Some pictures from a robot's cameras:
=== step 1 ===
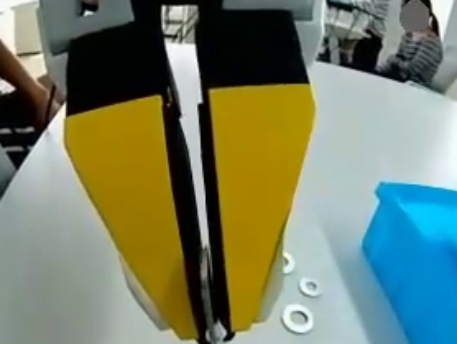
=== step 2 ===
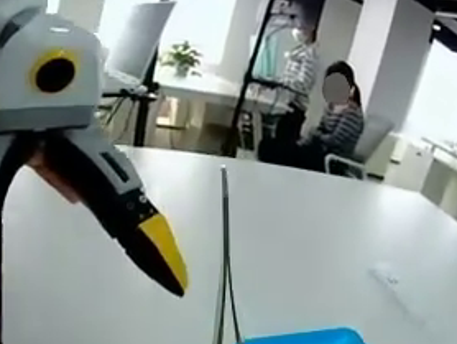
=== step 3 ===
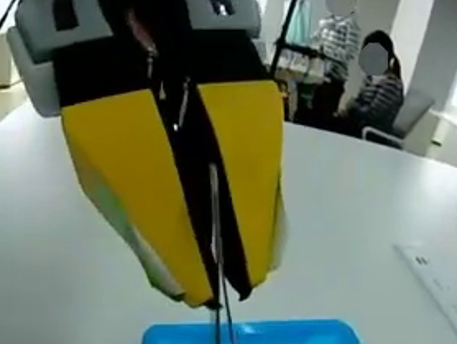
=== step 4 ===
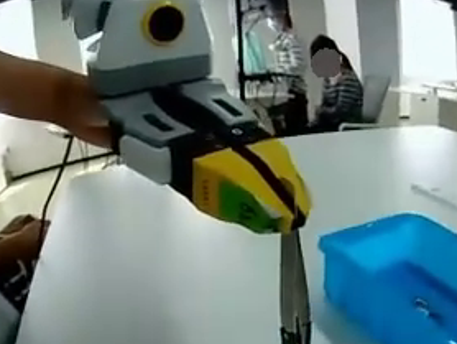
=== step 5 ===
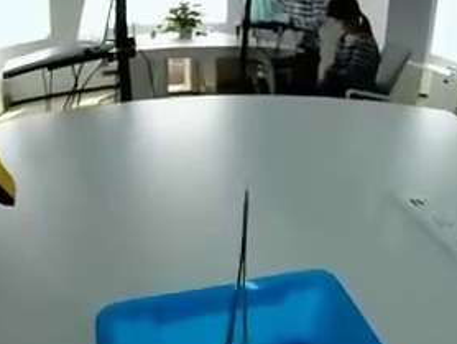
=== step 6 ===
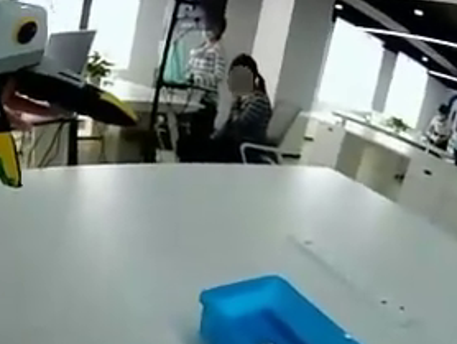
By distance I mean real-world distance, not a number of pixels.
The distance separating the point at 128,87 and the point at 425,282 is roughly 3001 millimeters.
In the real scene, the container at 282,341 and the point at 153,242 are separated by 271 millimeters, point to point.
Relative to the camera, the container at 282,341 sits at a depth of 374 millimeters.
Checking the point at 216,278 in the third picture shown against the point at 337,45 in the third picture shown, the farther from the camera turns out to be the point at 337,45 in the third picture shown.
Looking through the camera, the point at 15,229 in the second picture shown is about 377 millimeters away.
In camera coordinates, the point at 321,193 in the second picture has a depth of 769 millimeters.
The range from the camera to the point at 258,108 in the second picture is 2316 millimeters.
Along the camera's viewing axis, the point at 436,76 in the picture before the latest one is 2639 millimeters out.
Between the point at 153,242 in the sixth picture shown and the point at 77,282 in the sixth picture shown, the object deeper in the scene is the point at 153,242 in the sixth picture shown.
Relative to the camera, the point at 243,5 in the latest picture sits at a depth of 4555 millimeters.
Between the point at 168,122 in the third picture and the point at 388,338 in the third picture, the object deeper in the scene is the point at 388,338 in the third picture.
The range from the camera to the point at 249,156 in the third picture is 74 millimeters.
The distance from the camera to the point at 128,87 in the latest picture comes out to 3094 millimeters.
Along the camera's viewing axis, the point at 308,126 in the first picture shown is 64 millimeters out.
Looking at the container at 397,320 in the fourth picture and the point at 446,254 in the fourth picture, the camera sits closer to the container at 397,320 in the fourth picture.
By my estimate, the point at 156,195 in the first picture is 61 millimeters from the camera.
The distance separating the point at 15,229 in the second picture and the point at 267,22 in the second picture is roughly 1840 millimeters.
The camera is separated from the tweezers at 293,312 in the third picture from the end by 146 millimeters.
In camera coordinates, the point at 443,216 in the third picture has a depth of 515 millimeters.
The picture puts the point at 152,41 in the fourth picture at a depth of 191 millimeters.
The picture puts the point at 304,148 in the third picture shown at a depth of 633 millimeters.
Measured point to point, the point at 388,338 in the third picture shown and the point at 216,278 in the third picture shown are 251 millimeters apart.
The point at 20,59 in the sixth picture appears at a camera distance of 273 millimeters.
